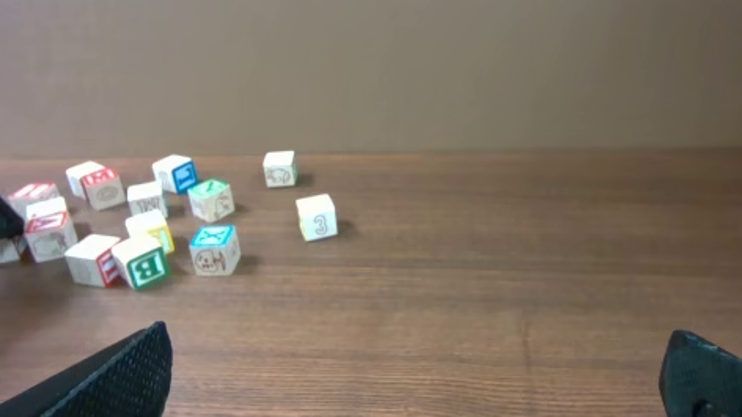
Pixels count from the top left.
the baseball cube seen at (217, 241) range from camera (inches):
16
